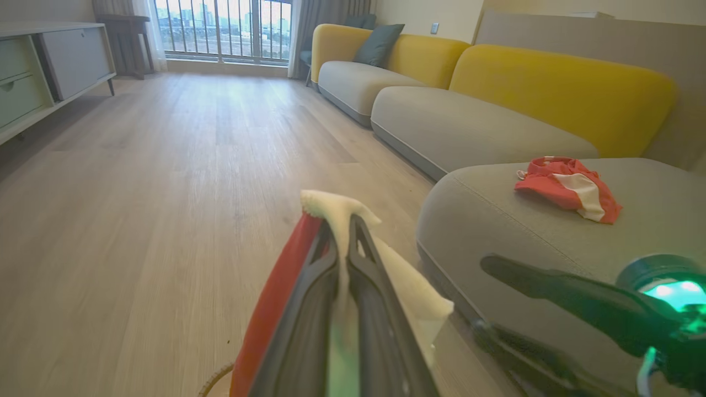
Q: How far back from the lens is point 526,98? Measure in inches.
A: 59.2in.
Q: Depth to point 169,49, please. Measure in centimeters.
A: Approximately 325.1cm.
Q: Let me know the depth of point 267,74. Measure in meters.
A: 3.623m.
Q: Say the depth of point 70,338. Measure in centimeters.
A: Roughly 54.9cm from the viewpoint.
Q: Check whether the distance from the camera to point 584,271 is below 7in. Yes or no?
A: No
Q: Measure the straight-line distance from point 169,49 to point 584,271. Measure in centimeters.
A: I get 428.1cm.
